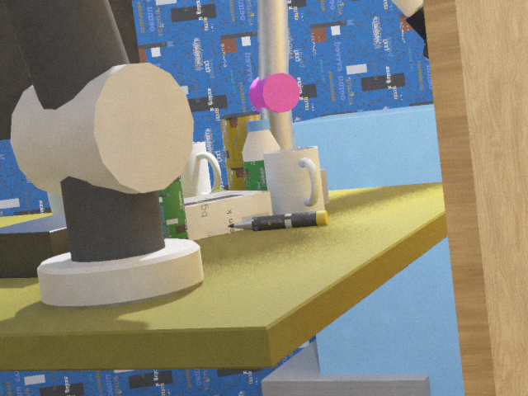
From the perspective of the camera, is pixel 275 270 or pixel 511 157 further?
pixel 275 270

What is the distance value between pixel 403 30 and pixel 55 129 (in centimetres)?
304.9

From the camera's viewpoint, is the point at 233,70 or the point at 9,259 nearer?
the point at 9,259

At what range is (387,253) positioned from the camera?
1023 mm

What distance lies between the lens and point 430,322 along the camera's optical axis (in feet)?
9.610

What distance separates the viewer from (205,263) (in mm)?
1069

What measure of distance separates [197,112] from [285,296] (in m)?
2.998

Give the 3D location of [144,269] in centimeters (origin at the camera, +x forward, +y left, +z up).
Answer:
(89.7, 9.8, -5.9)

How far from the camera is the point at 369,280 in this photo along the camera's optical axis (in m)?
0.967

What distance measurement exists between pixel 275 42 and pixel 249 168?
204 mm

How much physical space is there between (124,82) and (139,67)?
0.021 metres

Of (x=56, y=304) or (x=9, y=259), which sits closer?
(x=56, y=304)

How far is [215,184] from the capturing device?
59.31 inches

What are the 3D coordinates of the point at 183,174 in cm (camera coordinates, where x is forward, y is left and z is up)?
(151.5, 11.2, 3.3)

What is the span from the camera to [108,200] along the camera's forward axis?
915mm

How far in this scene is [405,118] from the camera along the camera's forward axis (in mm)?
2877

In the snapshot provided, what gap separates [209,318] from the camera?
31.75 inches
